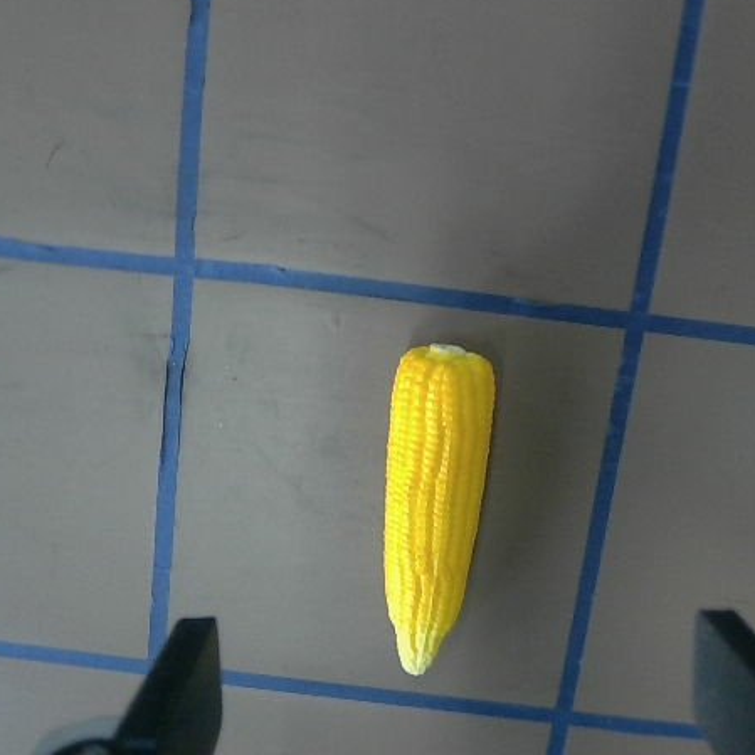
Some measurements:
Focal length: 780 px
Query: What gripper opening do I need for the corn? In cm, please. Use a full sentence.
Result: The corn is approximately 4.7 cm in width.
